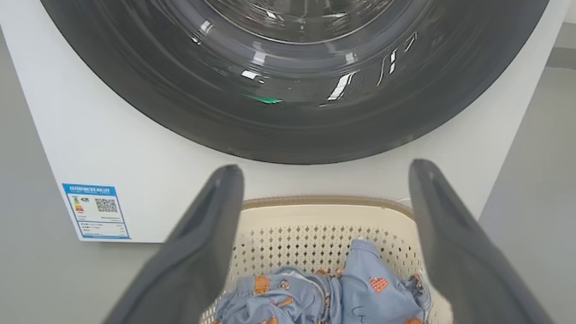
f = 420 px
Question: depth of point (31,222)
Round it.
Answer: 71 centimeters

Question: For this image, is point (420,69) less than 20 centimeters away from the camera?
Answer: no

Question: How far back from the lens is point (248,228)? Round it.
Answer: 58 centimeters

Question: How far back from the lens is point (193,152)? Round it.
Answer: 54 centimeters

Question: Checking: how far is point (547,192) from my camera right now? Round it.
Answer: 79 centimeters

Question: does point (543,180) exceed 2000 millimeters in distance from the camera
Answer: no

